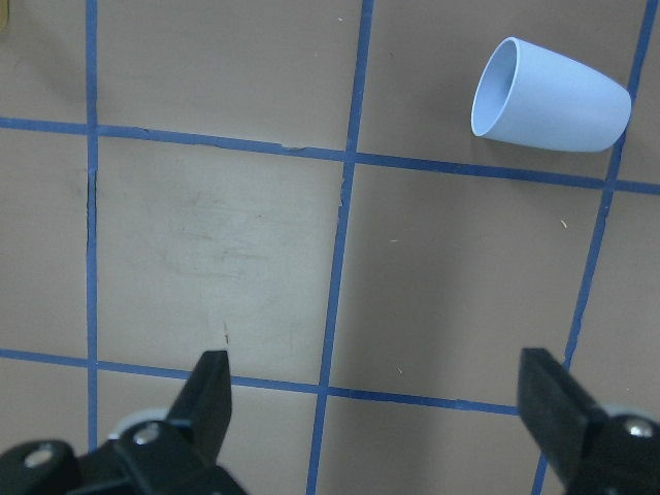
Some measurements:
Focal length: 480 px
Point column 223, row 196 appears at a camera distance of 45 cm.
Point column 620, row 51 appears at a camera distance of 42 cm.
Point column 349, row 15 appears at a camera distance of 42 cm.
Point column 357, row 116 appears at a camera distance of 43 cm.
Point column 535, row 178 appears at a camera distance of 44 cm.
Point column 555, row 477 appears at a camera distance of 51 cm.
The distance separating point column 555, row 477 and point column 223, row 196 is roughly 45 cm.
From point column 535, row 178 to point column 620, row 51 it is 13 cm.
